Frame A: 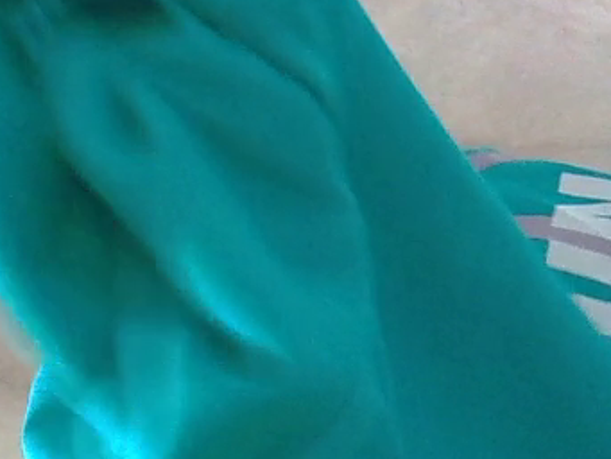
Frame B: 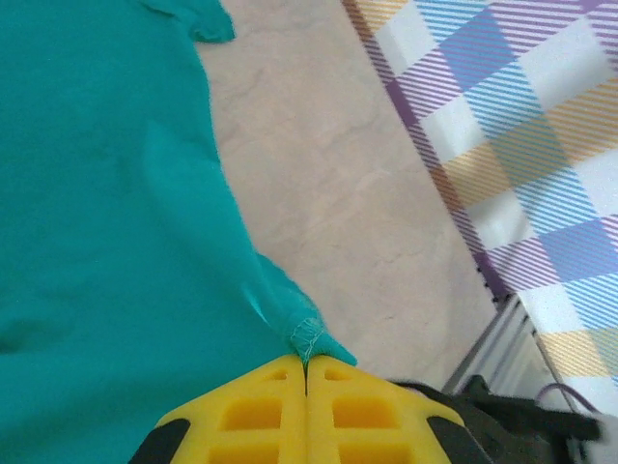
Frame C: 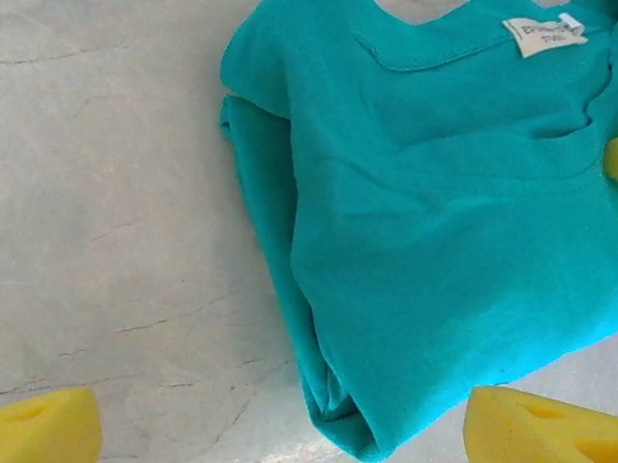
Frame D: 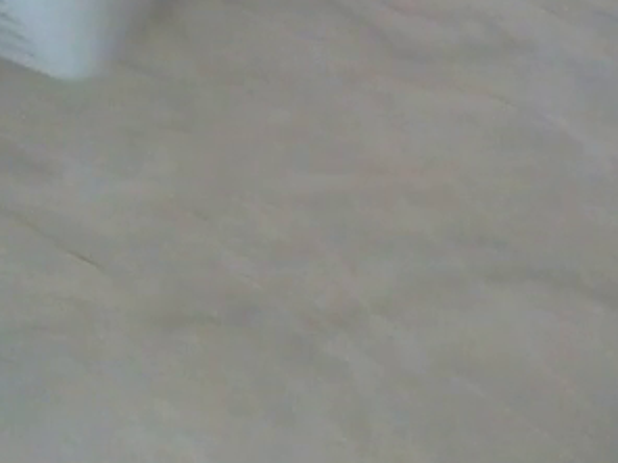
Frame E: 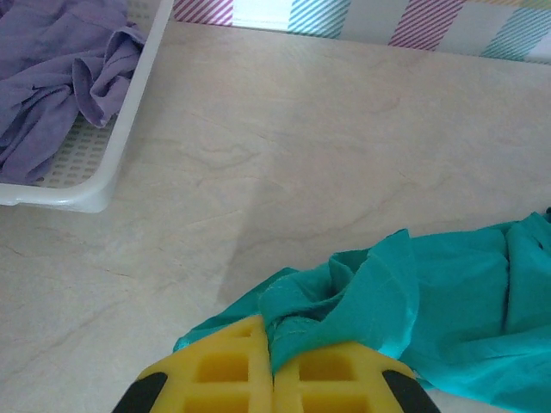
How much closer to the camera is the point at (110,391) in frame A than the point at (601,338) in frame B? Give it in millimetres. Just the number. 532
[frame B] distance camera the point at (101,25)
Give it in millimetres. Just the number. 350
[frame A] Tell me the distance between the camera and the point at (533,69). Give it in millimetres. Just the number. 410
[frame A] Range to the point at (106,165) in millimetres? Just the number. 76
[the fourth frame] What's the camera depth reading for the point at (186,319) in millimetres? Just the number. 279
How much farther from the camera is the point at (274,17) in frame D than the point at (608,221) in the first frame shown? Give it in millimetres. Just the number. 105
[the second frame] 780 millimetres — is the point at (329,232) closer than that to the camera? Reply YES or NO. YES.
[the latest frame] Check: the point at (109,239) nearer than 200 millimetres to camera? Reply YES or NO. NO.
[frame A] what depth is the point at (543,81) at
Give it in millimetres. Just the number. 402
